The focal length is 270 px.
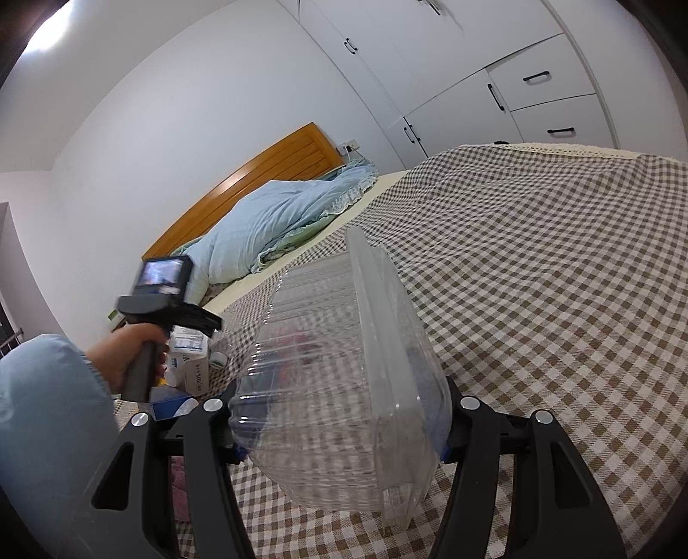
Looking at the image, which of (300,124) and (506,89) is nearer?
(506,89)

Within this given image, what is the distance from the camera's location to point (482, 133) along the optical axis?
0.940 m

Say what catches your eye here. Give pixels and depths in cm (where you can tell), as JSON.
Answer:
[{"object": "pale blue sleeve", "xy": [47, 407]}, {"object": "light blue duvet", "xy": [280, 215], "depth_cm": 101.6}, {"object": "clamshell container", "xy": [339, 378]}, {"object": "wooden headboard", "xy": [259, 172], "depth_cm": 171.5}, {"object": "brown-and-white checked bedspread", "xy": [538, 278]}]

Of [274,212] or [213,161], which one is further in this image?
[213,161]

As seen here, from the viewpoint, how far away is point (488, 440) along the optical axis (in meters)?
0.060

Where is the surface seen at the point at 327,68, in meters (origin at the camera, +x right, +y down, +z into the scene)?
(-0.122, -1.724, 1.571)

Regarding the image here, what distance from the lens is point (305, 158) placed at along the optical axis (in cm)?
173.0

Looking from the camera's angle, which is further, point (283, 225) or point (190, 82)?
point (190, 82)

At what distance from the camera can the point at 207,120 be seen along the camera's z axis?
1553mm

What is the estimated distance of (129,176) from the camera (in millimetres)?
1532

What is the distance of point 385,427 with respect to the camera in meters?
0.063

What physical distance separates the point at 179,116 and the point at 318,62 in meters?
1.188

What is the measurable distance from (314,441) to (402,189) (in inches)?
24.05

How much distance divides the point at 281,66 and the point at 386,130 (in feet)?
3.284

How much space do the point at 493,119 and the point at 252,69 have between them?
1.810m

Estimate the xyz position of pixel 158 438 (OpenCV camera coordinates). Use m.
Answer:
(-0.063, 0.051, 0.063)

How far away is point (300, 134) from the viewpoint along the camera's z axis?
168.3 centimetres

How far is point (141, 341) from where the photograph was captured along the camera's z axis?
20.0cm
